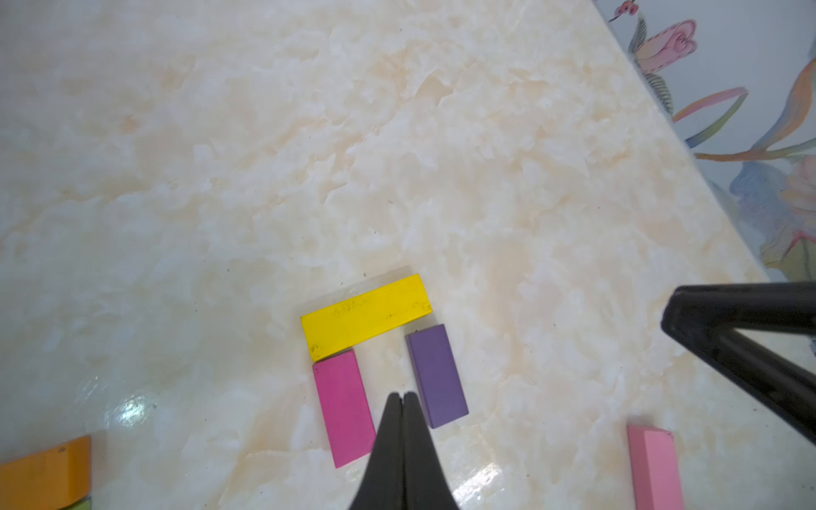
- Looking at the purple block near x=429, y=346, how wide is it?
[A] 3.0 cm
[B] 5.0 cm
- A
- Before I do anything, I need to know how wide the yellow bar near x=352, y=321 is.
[A] 2.8 cm
[B] 1.6 cm
- A
- How long is the yellow bar near x=352, y=321, measured along its longest visible side?
[A] 8.8 cm
[B] 15.7 cm
[C] 27.9 cm
[D] 5.0 cm
- A
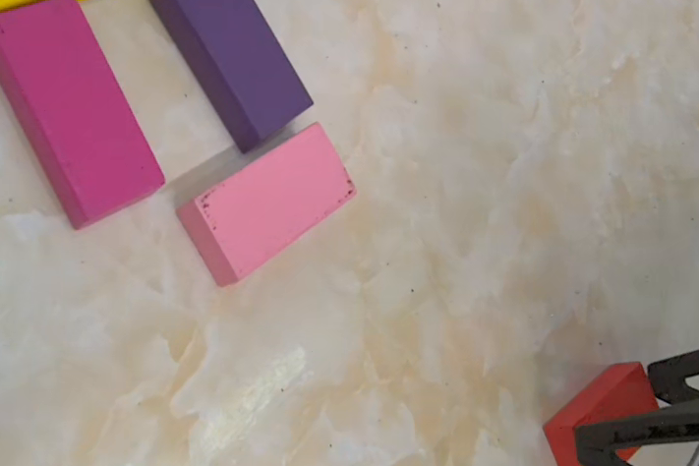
- Looking at the pink block near x=81, y=128, how wide is it?
[A] 6.2 cm
[B] 3.0 cm
[C] 1.5 cm
[D] 0.7 cm
- B
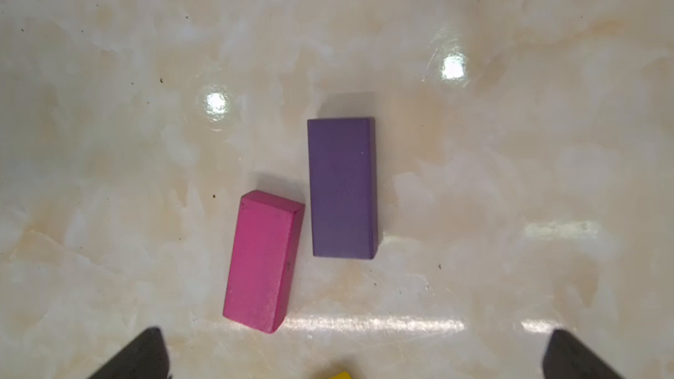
- Looking at the magenta block near x=269, y=215, how wide is it?
[A] 3.1 cm
[B] 0.7 cm
[C] 0.3 cm
[D] 1.5 cm
- A
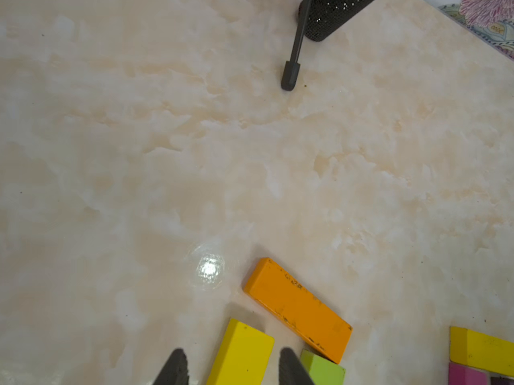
- Looking at the orange block near x=271, y=287, how wide is it?
[A] 2.8 cm
[B] 1.4 cm
- A
